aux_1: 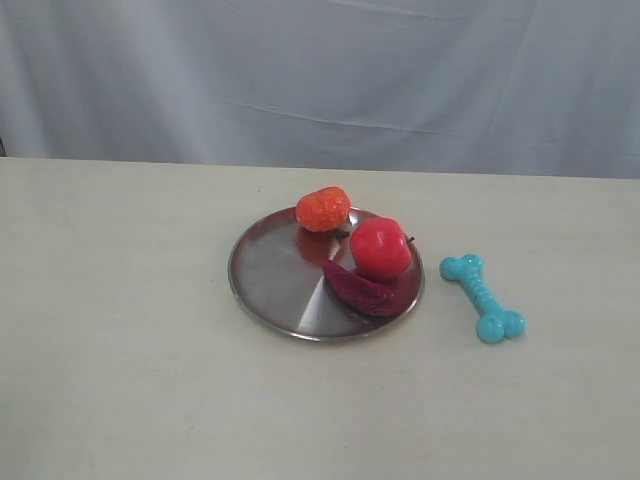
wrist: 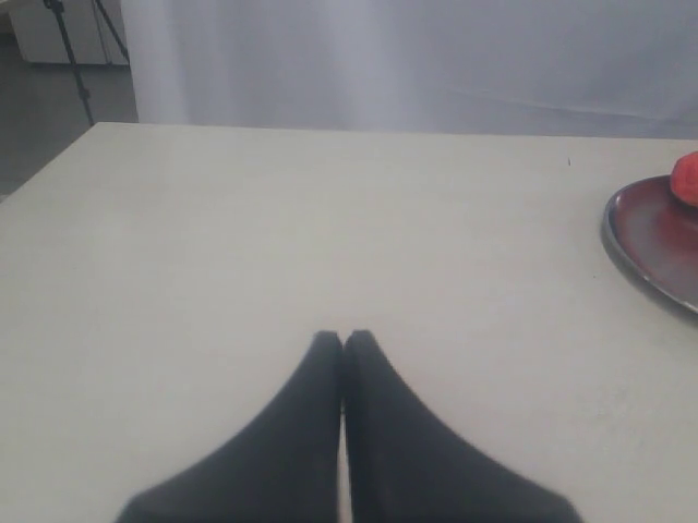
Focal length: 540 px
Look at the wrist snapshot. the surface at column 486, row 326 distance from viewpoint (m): 0.382
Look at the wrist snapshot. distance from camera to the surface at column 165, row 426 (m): 0.316
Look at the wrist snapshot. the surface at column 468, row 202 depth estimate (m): 0.530
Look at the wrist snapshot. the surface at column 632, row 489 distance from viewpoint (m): 0.279
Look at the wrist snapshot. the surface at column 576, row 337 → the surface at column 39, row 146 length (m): 2.677
